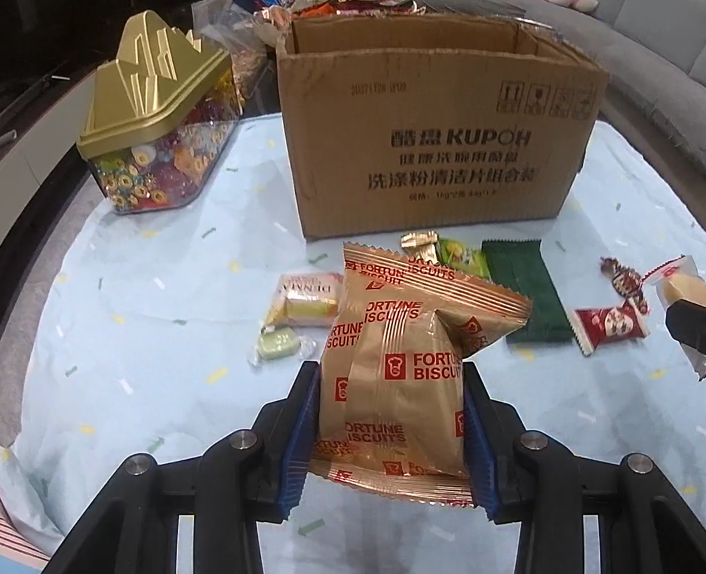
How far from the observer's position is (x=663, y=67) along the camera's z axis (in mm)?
704

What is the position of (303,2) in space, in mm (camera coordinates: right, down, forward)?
(-109, -538, 541)

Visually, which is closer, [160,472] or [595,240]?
[160,472]

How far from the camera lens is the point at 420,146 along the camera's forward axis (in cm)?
23.0

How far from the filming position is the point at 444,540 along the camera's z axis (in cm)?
15.7

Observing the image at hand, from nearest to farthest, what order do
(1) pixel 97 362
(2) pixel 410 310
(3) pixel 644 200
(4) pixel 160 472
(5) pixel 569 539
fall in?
(5) pixel 569 539 → (4) pixel 160 472 → (2) pixel 410 310 → (1) pixel 97 362 → (3) pixel 644 200

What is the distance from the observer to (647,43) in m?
1.06

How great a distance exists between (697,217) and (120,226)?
4.066 feet

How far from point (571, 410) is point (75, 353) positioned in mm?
373

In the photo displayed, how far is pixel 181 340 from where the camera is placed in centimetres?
24.4

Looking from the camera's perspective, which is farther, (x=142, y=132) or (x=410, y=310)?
(x=142, y=132)

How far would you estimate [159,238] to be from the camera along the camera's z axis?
0.31m

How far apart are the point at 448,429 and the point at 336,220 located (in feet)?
0.69

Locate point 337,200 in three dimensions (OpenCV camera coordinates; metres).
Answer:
(-0.012, -0.063, 0.262)

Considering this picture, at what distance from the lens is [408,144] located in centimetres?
22.8

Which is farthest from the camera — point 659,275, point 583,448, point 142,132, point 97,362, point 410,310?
point 142,132

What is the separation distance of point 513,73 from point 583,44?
1.36 m

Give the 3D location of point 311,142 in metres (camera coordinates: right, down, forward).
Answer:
(-0.028, -0.091, 0.220)

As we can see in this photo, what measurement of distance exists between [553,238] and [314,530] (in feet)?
0.95

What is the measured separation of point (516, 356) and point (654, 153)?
1096mm

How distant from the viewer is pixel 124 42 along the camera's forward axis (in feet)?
0.83

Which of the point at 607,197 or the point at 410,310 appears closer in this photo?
the point at 410,310

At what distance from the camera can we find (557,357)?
0.22m
